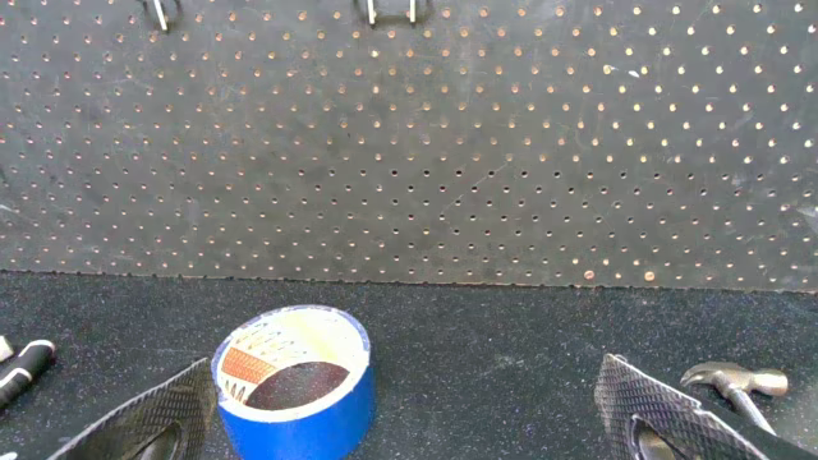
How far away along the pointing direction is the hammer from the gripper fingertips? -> 121 millimeters
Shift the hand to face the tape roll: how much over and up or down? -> left 81 millimeters / down 153 millimeters
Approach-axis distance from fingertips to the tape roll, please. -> 136 millimeters
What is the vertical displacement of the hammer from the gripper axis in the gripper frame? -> down 134 millimeters
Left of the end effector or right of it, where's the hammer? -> right
